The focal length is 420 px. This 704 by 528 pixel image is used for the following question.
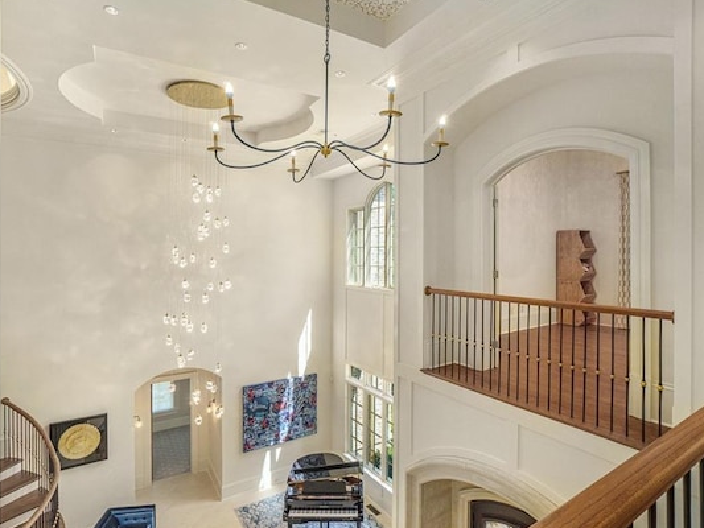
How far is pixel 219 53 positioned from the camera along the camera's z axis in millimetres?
3742

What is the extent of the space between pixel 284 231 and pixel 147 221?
243 centimetres

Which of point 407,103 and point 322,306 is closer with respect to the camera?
point 407,103

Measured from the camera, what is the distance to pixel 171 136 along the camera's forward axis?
6646 mm

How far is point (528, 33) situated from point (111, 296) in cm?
668

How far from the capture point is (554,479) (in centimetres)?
314

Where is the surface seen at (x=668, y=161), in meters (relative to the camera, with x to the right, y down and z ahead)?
(2.26, -0.73, 2.95)

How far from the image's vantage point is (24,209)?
20.0ft

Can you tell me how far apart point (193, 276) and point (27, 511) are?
376cm

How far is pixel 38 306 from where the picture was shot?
6.25m

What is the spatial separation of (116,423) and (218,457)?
1.98 metres

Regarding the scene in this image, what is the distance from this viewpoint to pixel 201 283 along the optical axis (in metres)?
7.49

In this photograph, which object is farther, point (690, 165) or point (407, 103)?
point (407, 103)

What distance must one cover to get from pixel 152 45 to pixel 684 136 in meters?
3.97

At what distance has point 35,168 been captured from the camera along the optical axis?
616 centimetres

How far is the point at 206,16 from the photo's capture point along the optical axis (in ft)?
10.5

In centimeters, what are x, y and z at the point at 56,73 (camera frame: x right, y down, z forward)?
(-291, -188, 421)

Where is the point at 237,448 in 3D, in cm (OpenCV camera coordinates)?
(-213, 343, 786)

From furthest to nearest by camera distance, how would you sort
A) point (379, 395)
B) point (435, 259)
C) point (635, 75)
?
point (379, 395), point (435, 259), point (635, 75)

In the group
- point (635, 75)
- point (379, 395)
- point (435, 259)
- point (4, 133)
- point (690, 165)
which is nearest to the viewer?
point (690, 165)

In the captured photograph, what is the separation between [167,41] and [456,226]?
3212mm

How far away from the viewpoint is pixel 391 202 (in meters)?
7.51

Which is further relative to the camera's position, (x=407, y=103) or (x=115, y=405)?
(x=115, y=405)
